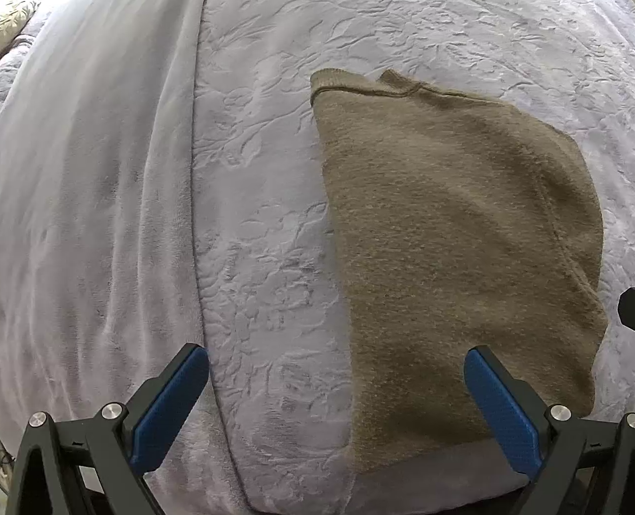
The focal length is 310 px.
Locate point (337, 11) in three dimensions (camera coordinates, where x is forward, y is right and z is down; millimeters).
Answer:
(264, 19, -279)

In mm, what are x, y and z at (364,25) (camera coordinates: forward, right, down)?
(259, 47, -251)

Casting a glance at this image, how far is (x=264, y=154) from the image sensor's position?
25.1cm

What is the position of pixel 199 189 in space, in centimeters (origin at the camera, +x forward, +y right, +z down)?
(24.7, -10.3, -5.8)

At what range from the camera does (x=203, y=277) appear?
0.782 feet

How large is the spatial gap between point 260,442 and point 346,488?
8.1cm

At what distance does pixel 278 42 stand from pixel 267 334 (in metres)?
0.291

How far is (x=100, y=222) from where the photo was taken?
24.1 cm

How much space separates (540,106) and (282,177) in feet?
0.911

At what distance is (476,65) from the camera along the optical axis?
0.787 feet

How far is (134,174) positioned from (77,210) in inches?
3.31

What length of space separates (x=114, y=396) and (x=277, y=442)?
0.169 meters

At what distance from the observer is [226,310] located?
0.236 meters

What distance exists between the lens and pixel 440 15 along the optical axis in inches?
9.89

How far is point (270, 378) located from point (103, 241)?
0.654 feet

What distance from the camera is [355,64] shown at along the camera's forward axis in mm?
252

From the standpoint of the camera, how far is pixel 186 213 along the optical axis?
0.238 m

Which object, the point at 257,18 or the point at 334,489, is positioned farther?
the point at 257,18

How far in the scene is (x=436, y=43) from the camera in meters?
0.249
